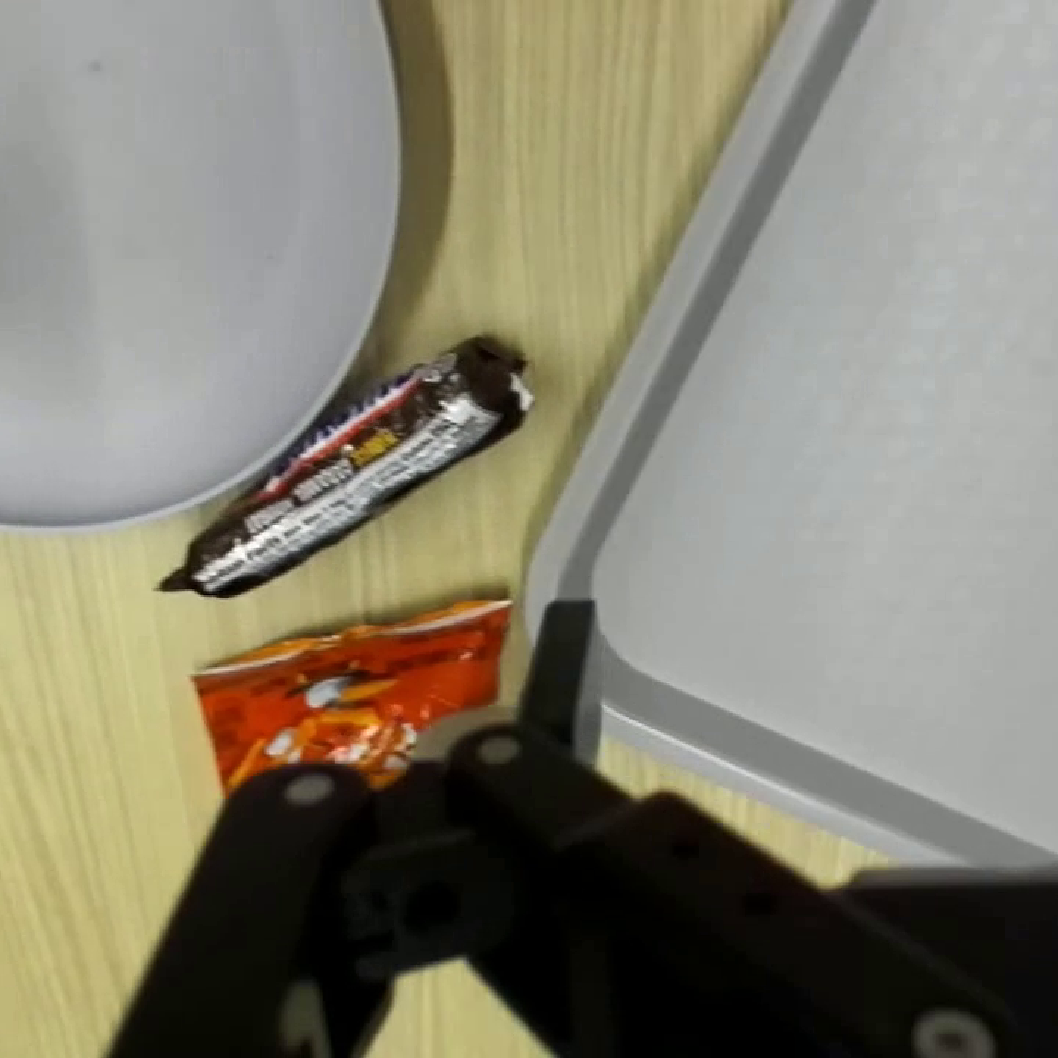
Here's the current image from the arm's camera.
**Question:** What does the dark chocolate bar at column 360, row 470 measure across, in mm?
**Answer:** I'd say 35 millimetres.

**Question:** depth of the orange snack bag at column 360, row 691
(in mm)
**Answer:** Close to 354 millimetres.

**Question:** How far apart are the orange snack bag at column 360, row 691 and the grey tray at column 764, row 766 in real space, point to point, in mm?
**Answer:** ~141 millimetres

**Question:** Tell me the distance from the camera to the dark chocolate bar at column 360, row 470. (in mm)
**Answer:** Close to 333 millimetres.

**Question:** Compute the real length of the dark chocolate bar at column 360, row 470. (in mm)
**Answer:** Roughly 139 millimetres at its longest.

